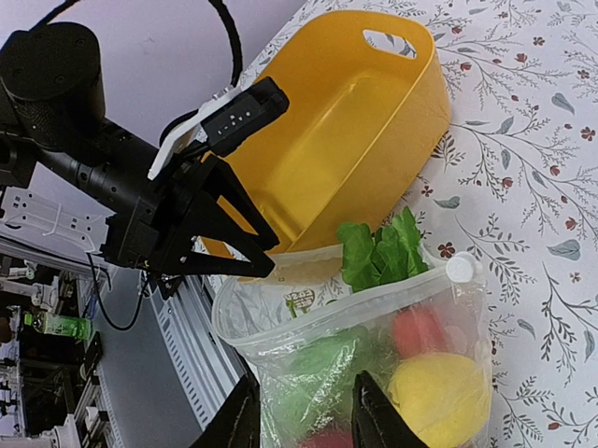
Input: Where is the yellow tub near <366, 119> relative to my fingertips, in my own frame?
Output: right 8.7 cm, up 4.1 cm, forward 35.3 cm
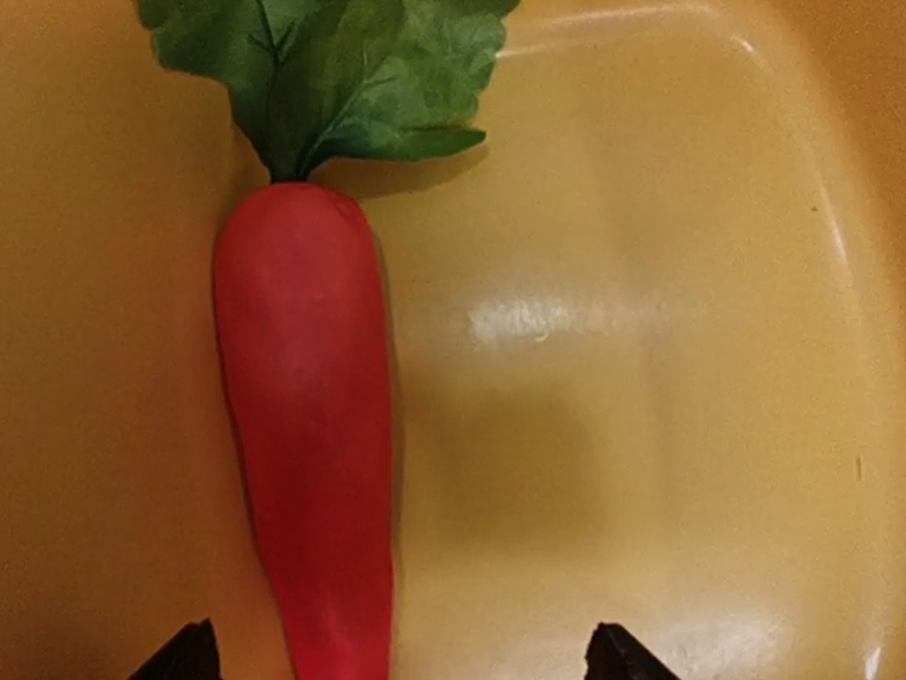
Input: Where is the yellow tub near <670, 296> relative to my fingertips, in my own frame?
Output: right 7.3 cm, up 4.2 cm, forward 7.7 cm
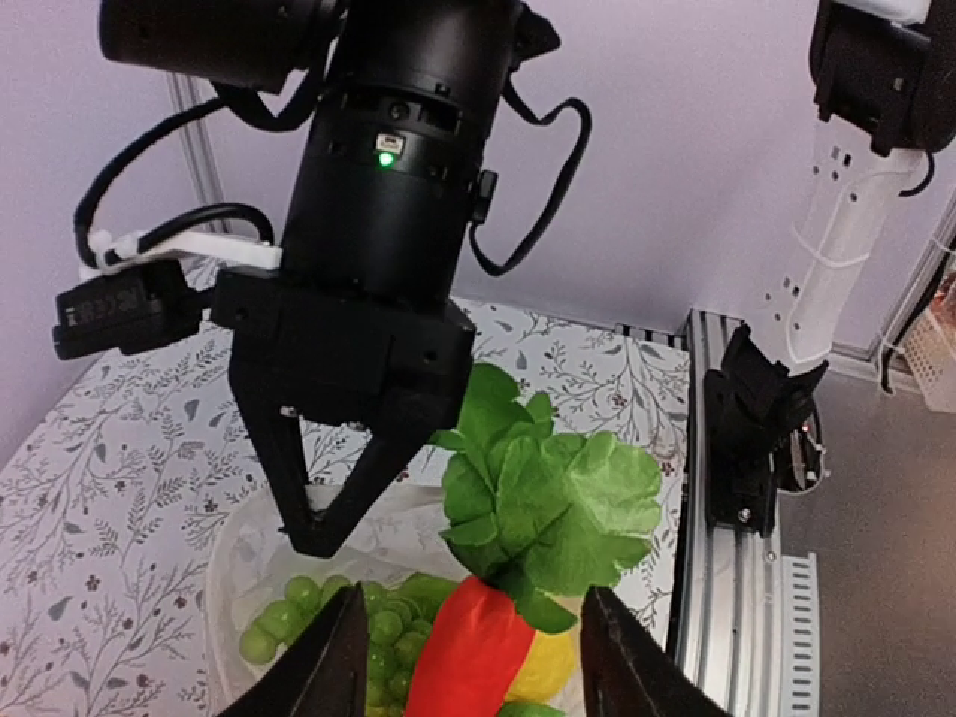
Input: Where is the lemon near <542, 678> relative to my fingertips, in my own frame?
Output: right 3.4 cm, down 15.4 cm, forward 6.4 cm
